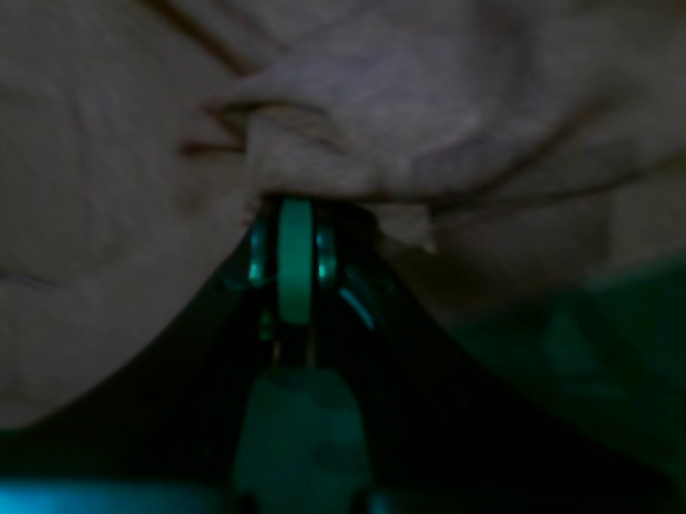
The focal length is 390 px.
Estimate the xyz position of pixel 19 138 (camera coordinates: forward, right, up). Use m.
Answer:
(0.161, -0.145, 0.054)

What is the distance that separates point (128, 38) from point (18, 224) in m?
0.11

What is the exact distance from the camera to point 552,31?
11.7 centimetres

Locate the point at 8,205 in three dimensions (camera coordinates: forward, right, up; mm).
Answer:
(173, -162, 25)

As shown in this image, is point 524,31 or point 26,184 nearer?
point 524,31

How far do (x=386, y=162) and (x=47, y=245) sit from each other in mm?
167

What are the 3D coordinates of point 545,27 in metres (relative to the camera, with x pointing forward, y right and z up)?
(0.117, 0.057, 0.065)

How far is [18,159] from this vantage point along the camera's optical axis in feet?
0.54

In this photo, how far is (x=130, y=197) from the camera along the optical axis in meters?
0.16

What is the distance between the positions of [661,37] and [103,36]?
0.18 m

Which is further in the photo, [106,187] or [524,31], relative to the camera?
[106,187]

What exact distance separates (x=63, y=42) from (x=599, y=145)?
7.79 inches

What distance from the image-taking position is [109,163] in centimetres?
15.7

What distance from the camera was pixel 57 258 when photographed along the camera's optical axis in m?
0.17

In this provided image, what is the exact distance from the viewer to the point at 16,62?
0.497 feet

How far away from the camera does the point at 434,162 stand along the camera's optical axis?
12.0cm

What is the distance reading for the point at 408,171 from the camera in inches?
4.67

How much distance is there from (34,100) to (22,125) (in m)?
0.01

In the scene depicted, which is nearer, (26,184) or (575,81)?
(575,81)

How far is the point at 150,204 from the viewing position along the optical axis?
15.8 cm

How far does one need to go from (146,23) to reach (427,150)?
0.11 metres
